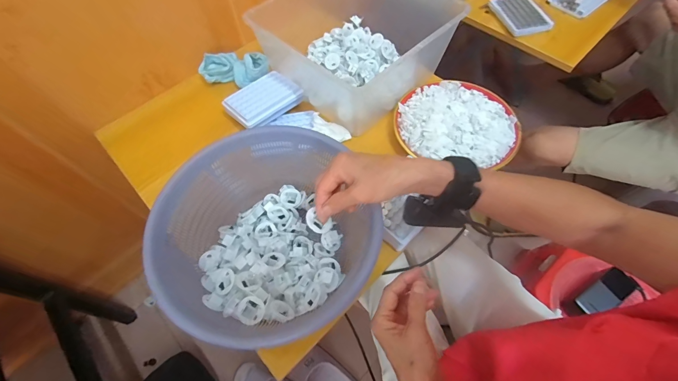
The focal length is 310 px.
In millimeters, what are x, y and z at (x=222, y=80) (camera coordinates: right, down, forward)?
(-251, -237, 666)

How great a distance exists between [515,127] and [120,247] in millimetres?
986

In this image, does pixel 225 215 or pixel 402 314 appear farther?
pixel 225 215

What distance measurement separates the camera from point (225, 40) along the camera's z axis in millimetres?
689

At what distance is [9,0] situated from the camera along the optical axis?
43.4cm

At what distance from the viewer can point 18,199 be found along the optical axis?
60.8 cm

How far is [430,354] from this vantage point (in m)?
0.297

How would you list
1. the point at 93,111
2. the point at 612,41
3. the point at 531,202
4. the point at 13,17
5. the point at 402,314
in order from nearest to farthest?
the point at 531,202 < the point at 402,314 < the point at 13,17 < the point at 93,111 < the point at 612,41

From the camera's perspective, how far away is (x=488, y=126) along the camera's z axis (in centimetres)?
54.5

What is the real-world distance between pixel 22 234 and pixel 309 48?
729mm

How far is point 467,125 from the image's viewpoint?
1.795ft

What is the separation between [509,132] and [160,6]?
26.28 inches

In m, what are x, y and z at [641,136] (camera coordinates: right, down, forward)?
(0.684, -0.121, 0.698)

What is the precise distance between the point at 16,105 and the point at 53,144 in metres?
0.089

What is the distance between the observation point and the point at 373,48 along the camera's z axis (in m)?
0.650

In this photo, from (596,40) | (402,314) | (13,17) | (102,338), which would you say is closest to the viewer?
(402,314)

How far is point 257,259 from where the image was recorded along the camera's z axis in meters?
0.418

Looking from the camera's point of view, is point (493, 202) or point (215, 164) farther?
point (215, 164)

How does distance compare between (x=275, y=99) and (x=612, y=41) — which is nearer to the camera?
(x=275, y=99)

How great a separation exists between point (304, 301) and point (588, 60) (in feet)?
4.016

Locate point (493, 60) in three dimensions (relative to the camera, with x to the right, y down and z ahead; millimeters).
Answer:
(625, -528, 1253)

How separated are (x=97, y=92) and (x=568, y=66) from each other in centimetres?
95.8

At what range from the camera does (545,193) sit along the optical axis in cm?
30.3
